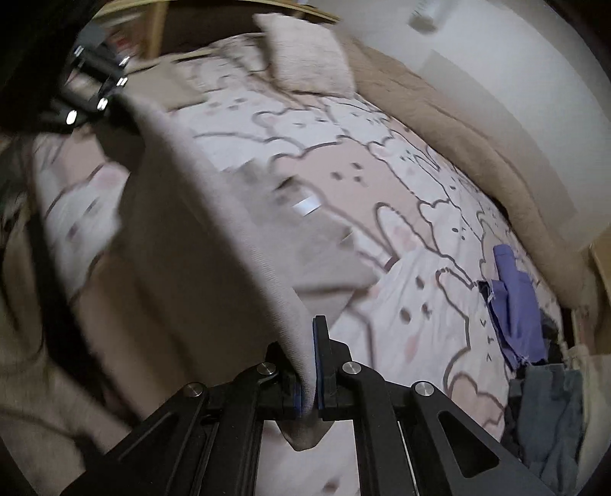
farther object (the grey garment seen at 214,214 | the beige blanket seen at 451,126) = The beige blanket
estimated depth of the spot at 259,98 = 0.573 meters
the spot at 259,98 to the grey garment seen at 214,214 straight line = 0.689 meters
the spot at 443,283 z distance from camera = 0.434 meters
depth at the spot at 189,181 = 0.082 meters
d(the spot at 230,75, the spot at 401,368) = 0.932 meters
the spot at 230,75 distance to camera = 0.580 meters
the beige blanket seen at 451,126–the spot at 395,265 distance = 0.782 meters
